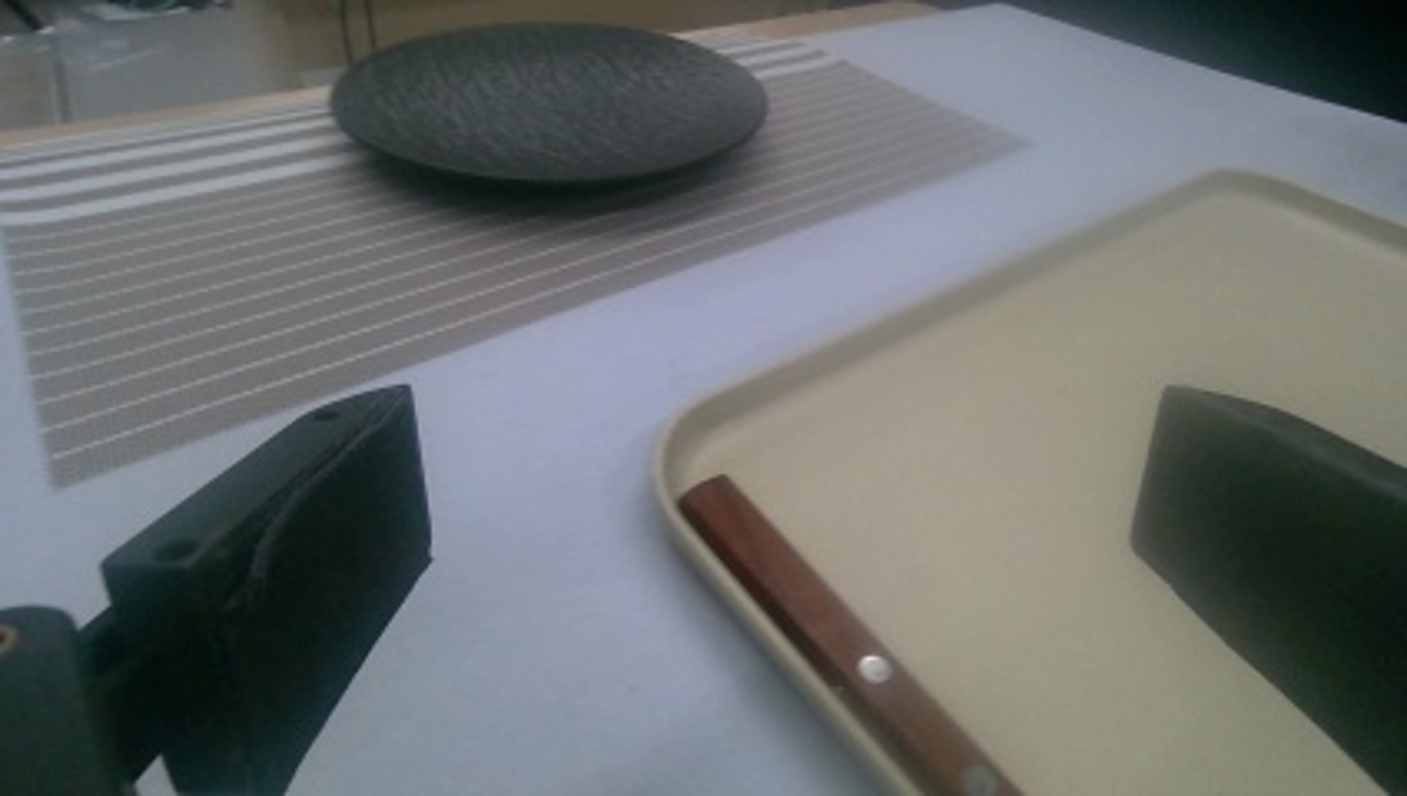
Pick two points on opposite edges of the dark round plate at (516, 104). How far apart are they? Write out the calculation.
Physical span: about 20.2 cm
Edges: (333, 104), (764, 104)
Apparent span = 764 - 333 = 431 px
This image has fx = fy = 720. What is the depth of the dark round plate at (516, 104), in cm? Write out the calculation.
Depth = focal length * physical span / apparent span = 720 * 20.2 / 431 = 33.7 cm
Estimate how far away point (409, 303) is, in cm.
25.1
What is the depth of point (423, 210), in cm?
29.9
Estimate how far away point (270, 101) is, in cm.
38.0
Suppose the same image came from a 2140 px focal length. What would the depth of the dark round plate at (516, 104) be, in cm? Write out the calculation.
Depth = focal length * physical span / apparent span = 2140 * 20.2 / 431 = 100.3 cm
